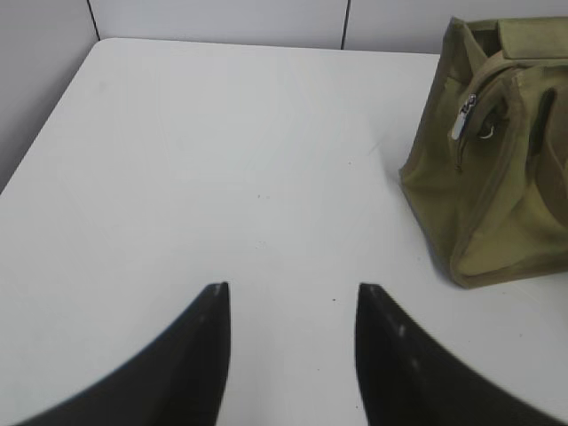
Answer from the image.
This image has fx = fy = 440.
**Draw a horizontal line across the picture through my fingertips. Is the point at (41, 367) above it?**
no

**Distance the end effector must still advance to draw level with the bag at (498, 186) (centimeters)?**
21.8

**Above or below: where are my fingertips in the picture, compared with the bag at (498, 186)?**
below

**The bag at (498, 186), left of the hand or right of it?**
right

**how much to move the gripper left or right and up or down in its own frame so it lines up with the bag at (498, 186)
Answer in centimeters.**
right 16.1, down 4.0

